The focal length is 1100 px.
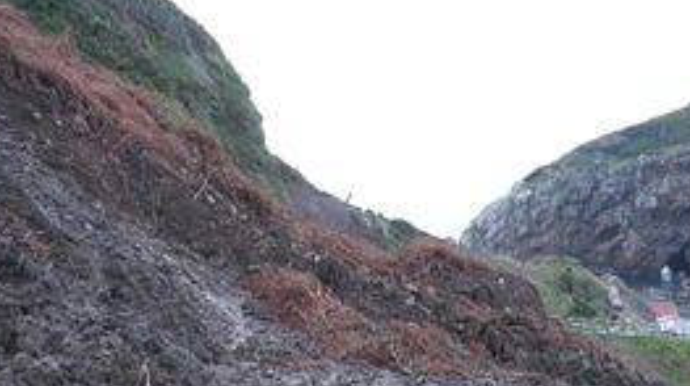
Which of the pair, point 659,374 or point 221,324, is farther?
point 659,374

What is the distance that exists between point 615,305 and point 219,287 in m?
28.4

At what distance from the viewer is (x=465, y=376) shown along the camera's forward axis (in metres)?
12.4

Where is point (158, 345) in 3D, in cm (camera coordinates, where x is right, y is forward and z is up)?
(-142, 867, -117)

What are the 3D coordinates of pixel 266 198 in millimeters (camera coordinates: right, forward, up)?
(-1219, 17688, -90)

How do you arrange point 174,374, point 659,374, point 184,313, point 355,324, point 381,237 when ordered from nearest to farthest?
point 174,374 → point 184,313 → point 355,324 → point 659,374 → point 381,237

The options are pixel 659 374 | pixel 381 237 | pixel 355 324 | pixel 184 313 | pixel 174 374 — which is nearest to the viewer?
pixel 174 374

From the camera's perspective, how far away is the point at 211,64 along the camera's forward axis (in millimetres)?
30677

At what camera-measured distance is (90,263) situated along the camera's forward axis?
10542mm

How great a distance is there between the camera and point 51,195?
1219 cm

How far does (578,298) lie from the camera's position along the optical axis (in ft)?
121

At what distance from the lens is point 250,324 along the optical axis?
1242 cm

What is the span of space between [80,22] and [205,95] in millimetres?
4268

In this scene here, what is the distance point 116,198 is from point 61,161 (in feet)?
2.75

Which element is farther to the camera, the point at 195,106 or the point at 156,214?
the point at 195,106

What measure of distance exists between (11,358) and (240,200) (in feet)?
33.2

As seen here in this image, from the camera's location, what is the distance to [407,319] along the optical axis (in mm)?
15106

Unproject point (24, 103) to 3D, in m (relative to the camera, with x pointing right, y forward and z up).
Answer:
(-4.01, 14.57, 1.12)

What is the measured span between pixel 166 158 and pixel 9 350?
31.1ft

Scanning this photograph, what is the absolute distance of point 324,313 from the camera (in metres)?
13.3

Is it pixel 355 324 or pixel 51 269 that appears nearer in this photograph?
pixel 51 269

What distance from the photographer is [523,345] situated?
50.1ft

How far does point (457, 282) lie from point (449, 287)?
0.47 m
